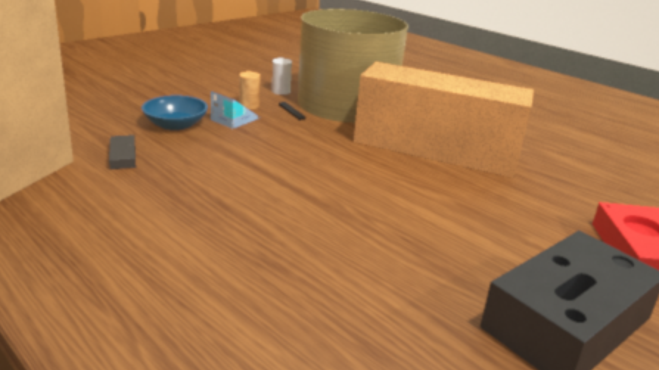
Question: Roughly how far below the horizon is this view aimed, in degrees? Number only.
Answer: 29

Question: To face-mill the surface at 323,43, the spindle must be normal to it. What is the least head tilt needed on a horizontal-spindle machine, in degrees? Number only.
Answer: 0

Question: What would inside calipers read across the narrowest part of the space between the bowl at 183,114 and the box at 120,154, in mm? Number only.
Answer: 42

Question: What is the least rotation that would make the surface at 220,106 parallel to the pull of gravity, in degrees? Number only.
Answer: 0

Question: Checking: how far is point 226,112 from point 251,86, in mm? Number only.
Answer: 81

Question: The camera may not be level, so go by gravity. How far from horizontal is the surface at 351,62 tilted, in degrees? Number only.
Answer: 89

